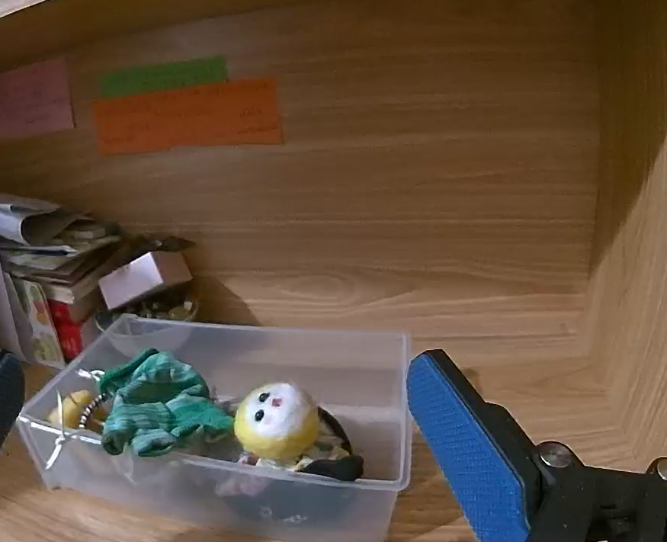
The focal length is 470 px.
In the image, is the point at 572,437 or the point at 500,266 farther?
the point at 500,266

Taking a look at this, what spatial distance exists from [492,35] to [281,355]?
1.107 feet

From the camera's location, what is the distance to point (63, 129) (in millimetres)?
450

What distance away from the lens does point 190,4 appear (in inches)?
12.30

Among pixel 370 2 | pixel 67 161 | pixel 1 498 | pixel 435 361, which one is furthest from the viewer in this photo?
pixel 67 161

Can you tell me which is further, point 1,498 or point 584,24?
point 584,24

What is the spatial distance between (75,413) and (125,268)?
0.183 meters

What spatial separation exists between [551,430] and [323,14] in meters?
0.409

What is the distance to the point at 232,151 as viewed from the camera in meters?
0.443

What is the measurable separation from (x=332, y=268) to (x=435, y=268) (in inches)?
4.12

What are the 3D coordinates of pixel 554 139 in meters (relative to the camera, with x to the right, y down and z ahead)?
(0.216, -0.115, 0.400)

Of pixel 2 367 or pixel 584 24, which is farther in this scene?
pixel 584 24

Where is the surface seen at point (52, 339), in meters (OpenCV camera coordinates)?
(-0.288, 0.078, 0.425)

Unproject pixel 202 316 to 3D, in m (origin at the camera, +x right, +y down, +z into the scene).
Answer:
(-0.147, 0.053, 0.518)

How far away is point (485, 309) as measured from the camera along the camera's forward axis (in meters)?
0.475

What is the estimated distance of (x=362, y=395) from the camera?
15.60 inches

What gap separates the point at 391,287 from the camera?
18.84 inches

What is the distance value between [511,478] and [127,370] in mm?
271

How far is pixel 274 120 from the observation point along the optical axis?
1.402ft

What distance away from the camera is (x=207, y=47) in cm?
40.3

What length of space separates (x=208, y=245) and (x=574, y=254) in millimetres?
385

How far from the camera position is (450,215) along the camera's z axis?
1.455 feet

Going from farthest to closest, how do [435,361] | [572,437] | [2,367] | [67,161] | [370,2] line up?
1. [67,161]
2. [370,2]
3. [572,437]
4. [435,361]
5. [2,367]
